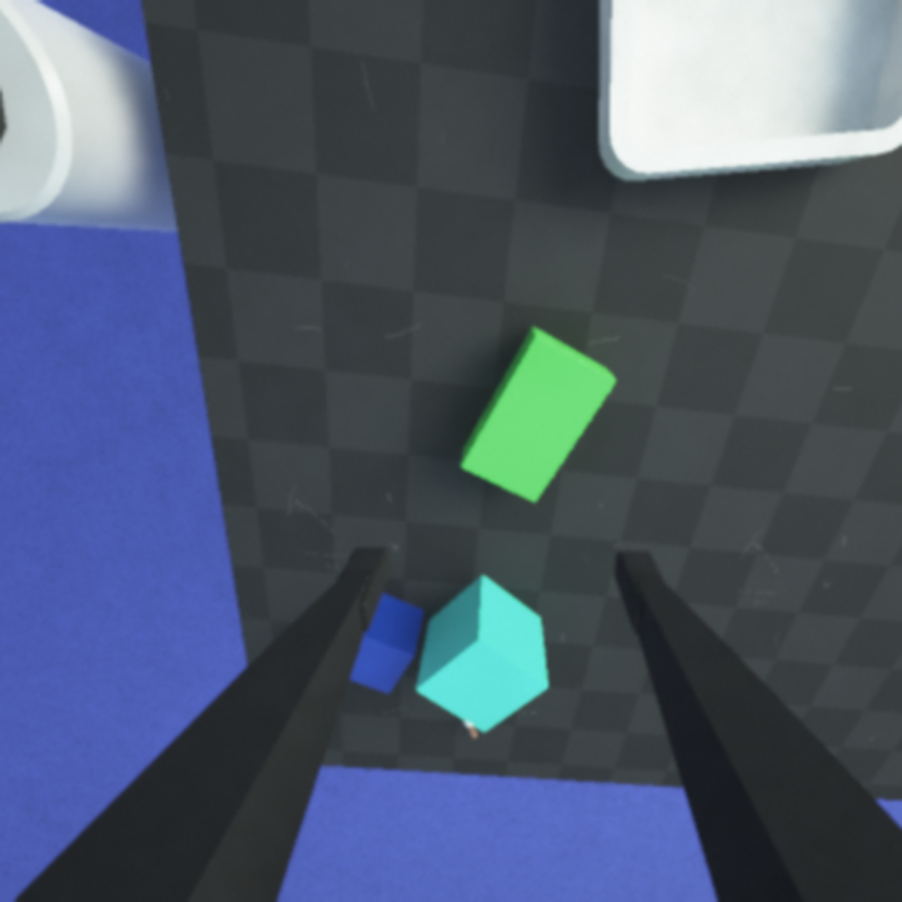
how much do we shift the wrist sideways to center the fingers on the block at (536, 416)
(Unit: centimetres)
right by 1.6 centimetres
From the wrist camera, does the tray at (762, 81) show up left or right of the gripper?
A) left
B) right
B
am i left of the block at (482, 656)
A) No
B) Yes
A
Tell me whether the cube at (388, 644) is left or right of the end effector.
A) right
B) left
B
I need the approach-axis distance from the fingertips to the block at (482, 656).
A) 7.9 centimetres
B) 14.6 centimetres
A
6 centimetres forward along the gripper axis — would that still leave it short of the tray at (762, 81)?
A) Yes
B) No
A
